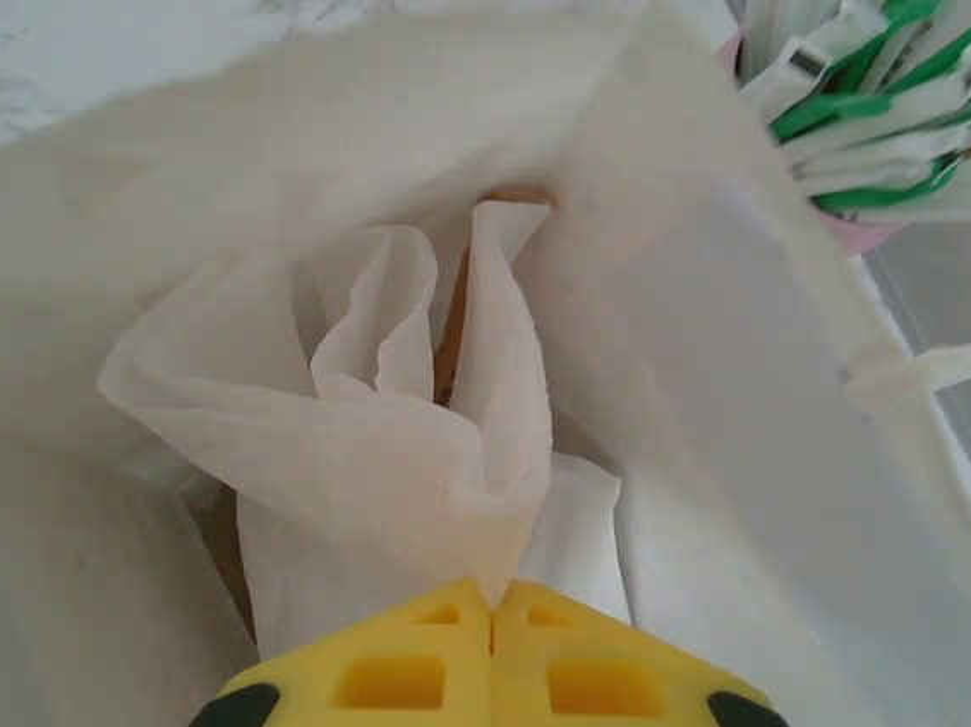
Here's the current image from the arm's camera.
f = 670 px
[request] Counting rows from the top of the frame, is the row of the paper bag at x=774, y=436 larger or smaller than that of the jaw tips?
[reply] Smaller.
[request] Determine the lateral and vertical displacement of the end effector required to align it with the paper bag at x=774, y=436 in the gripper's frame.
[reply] Right 1.9in, up 0.4in.
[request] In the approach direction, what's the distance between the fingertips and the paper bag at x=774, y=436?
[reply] 1.3in.
